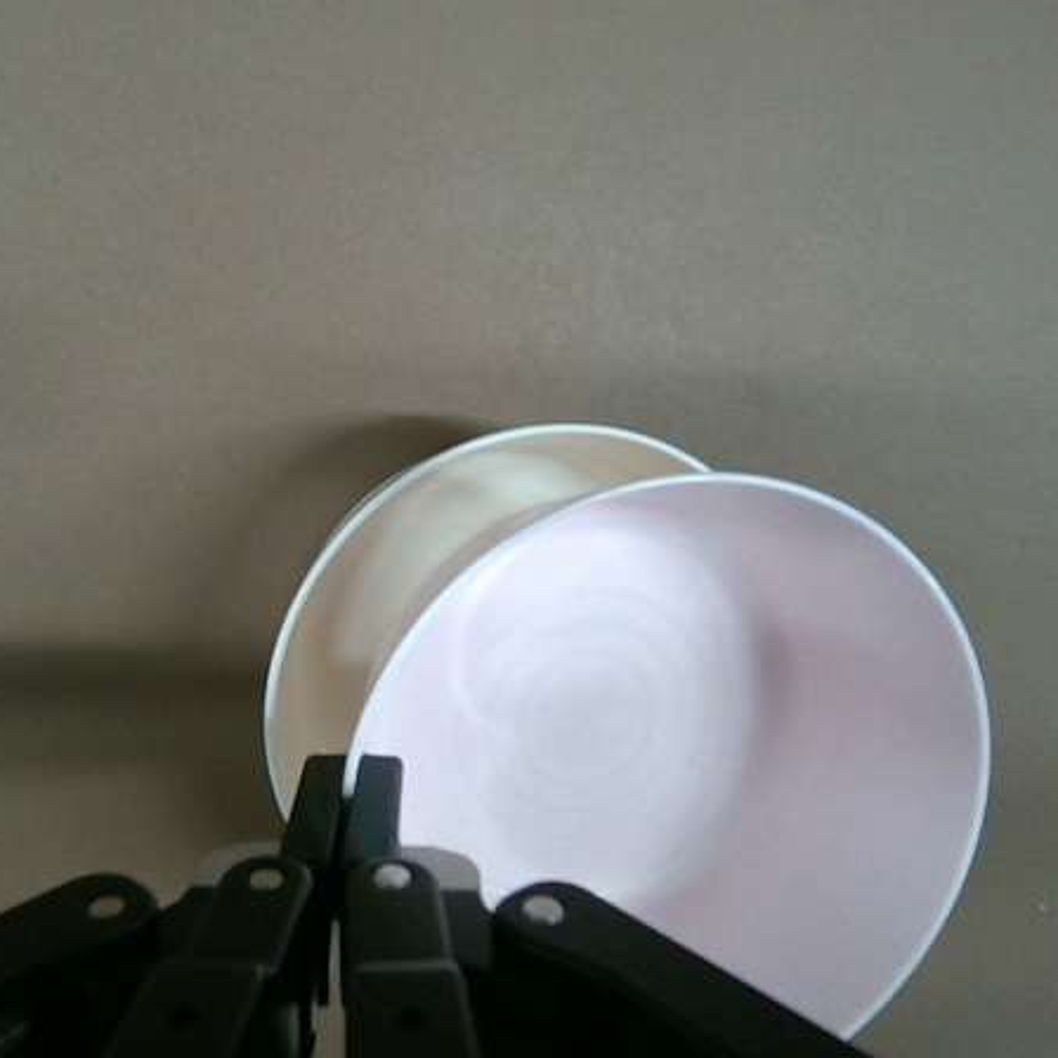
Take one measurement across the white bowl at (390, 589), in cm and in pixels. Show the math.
Real size ≈ 9.6 cm
Opposite edges: (264, 704), (603, 428)
Apparent size = √((603 - 264)² + (704 - 428)²) = 437 px
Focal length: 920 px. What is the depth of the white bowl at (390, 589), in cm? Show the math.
Distance = focal length × real size / apparent size = 920 × 9.6 / 437 = 20.2 cm
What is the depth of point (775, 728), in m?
0.179
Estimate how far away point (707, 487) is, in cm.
15.5
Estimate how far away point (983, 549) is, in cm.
25.6
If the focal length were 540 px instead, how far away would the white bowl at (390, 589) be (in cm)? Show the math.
Distance = focal length × real size / apparent size = 540 × 9.6 / 437 = 11.9 cm
